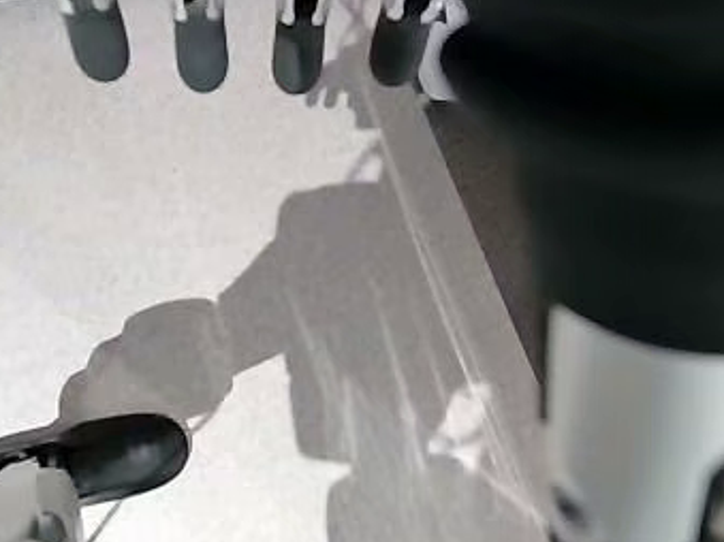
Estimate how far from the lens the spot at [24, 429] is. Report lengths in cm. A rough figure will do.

54 centimeters or so.

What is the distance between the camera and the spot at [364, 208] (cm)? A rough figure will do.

Roughly 71 centimeters from the viewpoint.

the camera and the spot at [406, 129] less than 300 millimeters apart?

no

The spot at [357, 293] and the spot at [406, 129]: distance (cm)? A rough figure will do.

approx 20 centimeters

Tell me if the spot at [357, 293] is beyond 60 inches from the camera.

no

